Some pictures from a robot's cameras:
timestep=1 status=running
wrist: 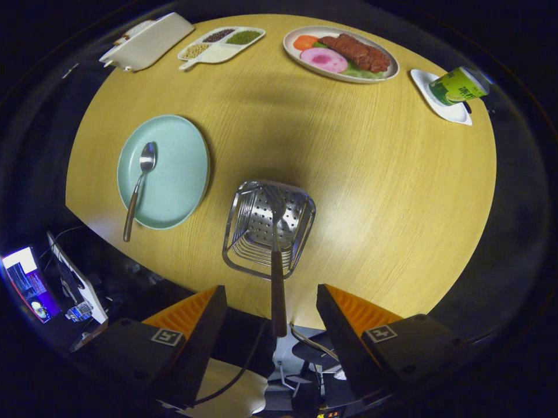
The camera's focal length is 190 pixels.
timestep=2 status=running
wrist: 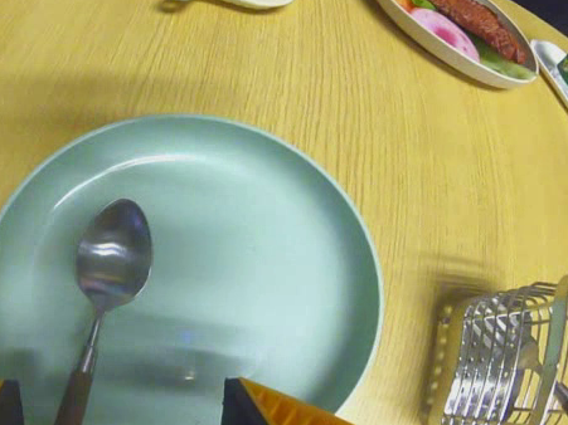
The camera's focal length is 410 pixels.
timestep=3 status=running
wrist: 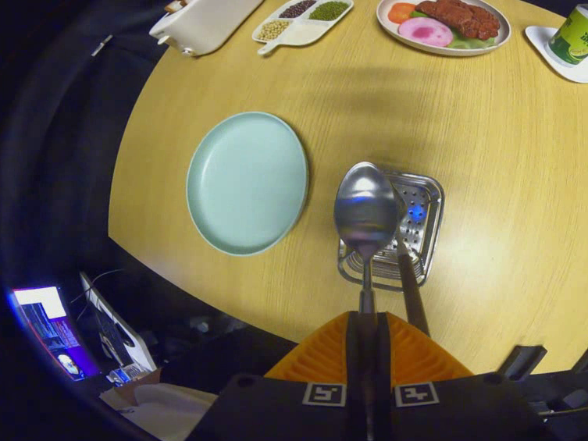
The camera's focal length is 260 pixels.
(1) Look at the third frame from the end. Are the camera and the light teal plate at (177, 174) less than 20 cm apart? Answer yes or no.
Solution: No.
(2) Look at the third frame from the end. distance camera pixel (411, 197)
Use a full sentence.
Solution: The estimated depth of pixel (411, 197) from the camera is 24.4 cm.
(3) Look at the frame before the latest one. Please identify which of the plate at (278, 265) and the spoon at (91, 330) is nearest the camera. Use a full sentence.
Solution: Between the plate at (278, 265) and the spoon at (91, 330), the one more in the foreground is the spoon.
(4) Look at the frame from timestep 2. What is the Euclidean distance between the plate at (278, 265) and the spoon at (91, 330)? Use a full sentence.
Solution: The direct distance between the plate at (278, 265) and the spoon at (91, 330) works out to 10.4 cm.
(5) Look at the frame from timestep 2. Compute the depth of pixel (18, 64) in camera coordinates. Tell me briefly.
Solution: The camera sees pixel (18, 64) at a depth of 23.0 cm.
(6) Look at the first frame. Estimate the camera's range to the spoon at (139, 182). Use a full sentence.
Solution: The range from the camera to the spoon at (139, 182) is 26.7 cm.
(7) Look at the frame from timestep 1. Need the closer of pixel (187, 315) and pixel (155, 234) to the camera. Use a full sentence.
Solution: Measured from the camera, the closer of pixel (187, 315) and pixel (155, 234) is pixel (187, 315).
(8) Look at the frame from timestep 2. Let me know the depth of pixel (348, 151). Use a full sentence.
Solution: Relative to the camera, pixel (348, 151) sits at a depth of 26.8 cm.
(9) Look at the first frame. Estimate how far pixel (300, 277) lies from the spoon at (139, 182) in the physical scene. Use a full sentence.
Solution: A string stretched from the spoon at (139, 182) to pixel (300, 277) would measure 33.6 cm.
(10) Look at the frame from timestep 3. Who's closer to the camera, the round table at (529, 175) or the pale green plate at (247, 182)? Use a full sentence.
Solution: Looking at the round table at (529, 175) and the pale green plate at (247, 182), the camera sits closer to the round table.
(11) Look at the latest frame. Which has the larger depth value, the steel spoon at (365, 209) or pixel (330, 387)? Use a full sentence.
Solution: Of the steel spoon at (365, 209) and pixel (330, 387), the more remote from the camera is the steel spoon at (365, 209).
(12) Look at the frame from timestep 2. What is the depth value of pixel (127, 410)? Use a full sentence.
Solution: Relative to the camera, pixel (127, 410) sits at a depth of 17.0 cm.
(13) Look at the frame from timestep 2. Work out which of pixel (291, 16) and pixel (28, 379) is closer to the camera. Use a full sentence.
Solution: Pixel (291, 16) and pixel (28, 379) differ in depth, and the closer of them is pixel (28, 379).
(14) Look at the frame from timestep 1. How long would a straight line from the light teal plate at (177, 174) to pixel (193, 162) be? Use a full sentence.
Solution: The distance separating the light teal plate at (177, 174) and pixel (193, 162) is roughly 3.8 cm.
